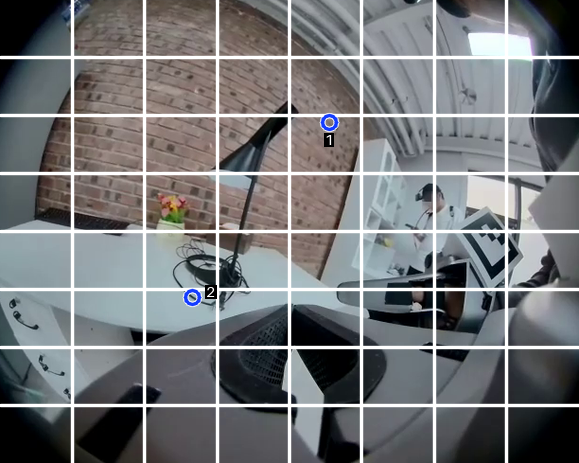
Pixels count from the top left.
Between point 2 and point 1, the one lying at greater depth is point 1.
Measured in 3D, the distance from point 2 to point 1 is 1390 millimetres.
